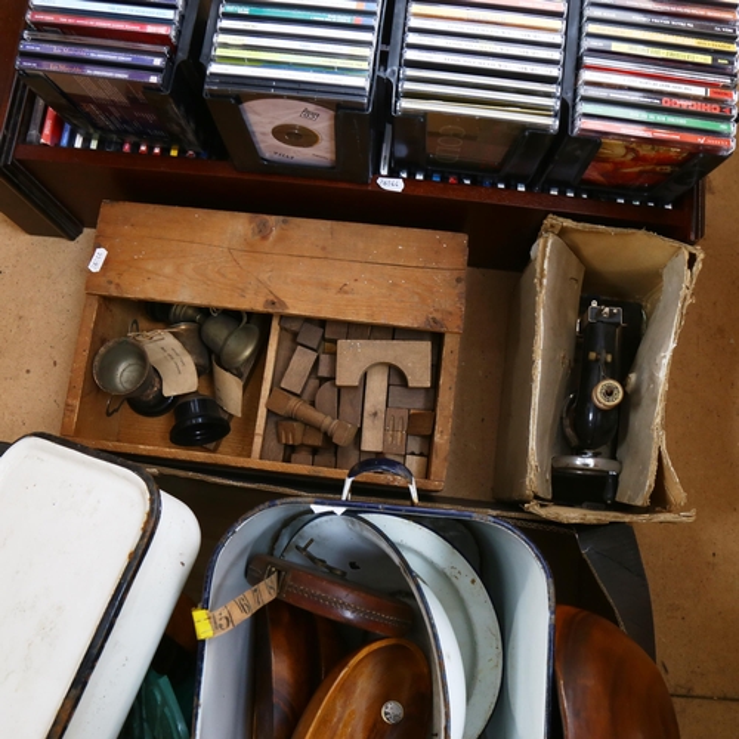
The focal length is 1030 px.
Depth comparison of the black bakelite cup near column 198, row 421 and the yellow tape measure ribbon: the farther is the black bakelite cup.
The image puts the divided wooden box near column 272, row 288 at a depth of 102.1 centimetres.
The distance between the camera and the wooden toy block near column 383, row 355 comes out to 104.0 centimetres.
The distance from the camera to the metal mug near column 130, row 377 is 104.2 centimetres.
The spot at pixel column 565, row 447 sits 106.2 centimetres from the camera.
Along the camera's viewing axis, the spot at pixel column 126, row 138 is 101.8 centimetres out.
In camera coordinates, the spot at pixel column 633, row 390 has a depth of 102.3 centimetres.
